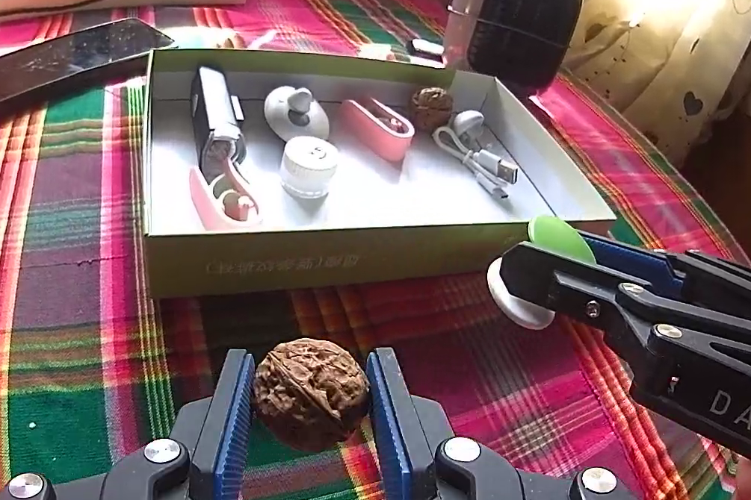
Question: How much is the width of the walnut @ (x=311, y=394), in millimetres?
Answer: 27 mm.

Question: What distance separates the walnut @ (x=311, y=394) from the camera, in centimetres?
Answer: 10.2 cm.

